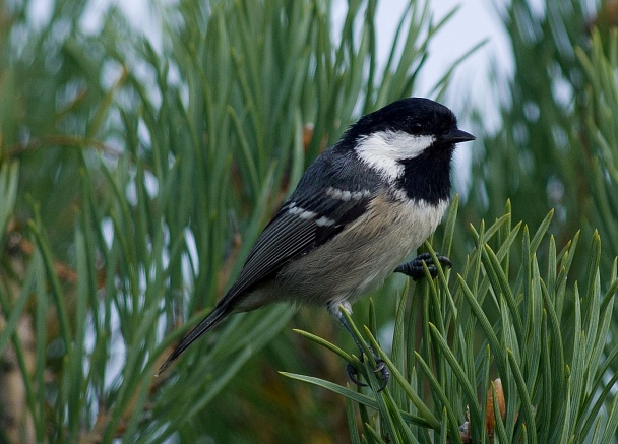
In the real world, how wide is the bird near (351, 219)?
4 cm
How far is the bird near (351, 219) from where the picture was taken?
29 cm
